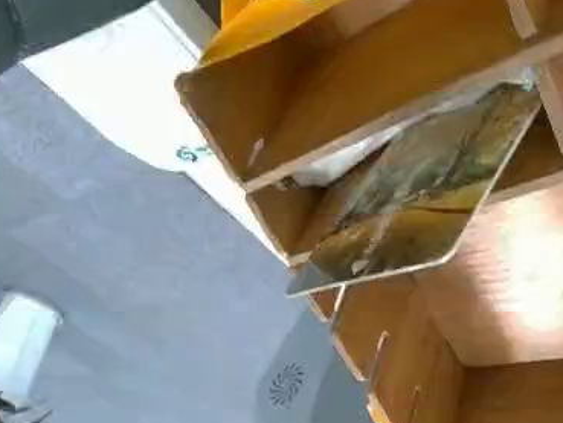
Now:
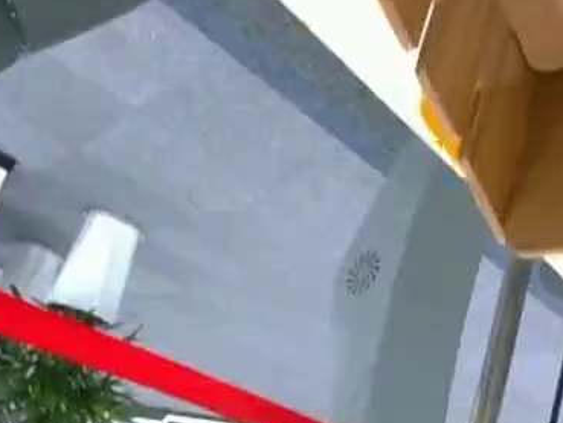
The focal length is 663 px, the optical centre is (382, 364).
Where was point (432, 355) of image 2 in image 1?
out of view
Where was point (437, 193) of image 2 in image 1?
hidden
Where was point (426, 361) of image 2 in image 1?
out of view
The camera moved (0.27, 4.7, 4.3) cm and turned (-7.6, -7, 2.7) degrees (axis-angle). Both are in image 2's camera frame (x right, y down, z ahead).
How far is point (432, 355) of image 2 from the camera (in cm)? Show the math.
In image 1: out of view, so can't triangulate
Depth by eye ≈ 123.1 cm
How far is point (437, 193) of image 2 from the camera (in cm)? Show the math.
In image 1: hidden, so can't triangulate
Depth by eye ≈ 127.5 cm
